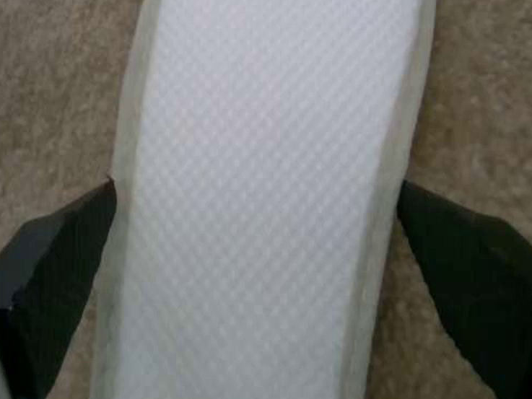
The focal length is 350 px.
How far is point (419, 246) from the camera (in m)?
0.110
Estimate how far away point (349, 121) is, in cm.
13.1
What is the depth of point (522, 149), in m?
0.115
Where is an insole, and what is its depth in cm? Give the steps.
Pixel: (272, 93)
Endpoints: (113, 163), (395, 199)
Span in pixels = √((395 - 113)² + (199 - 163)²) = 284 px
True span ≈ 11.7 cm
Depth = focal length × true span / span in pixels = 350 × 11.7 / 284 = 14.4 cm
